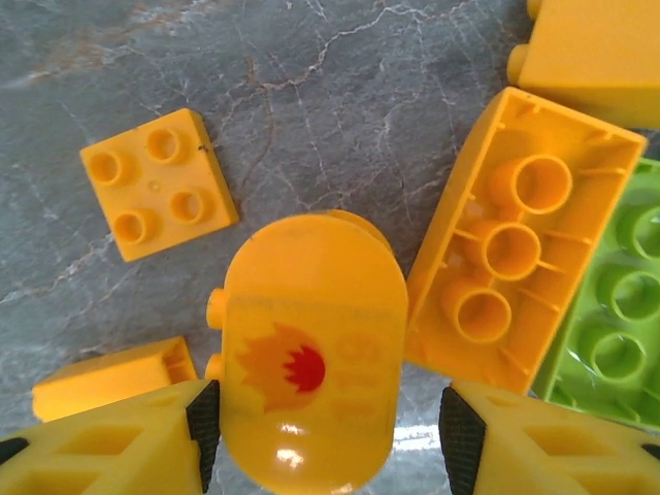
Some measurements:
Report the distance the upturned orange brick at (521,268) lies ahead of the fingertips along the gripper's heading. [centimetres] 1.2
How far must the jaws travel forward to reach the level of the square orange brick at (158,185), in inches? 1.2
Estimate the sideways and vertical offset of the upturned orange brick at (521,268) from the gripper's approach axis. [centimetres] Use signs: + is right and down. 4.3, -2.8
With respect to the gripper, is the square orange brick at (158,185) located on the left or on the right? left
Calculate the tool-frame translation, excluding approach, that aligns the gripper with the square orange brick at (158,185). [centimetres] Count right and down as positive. -4.5, -4.1
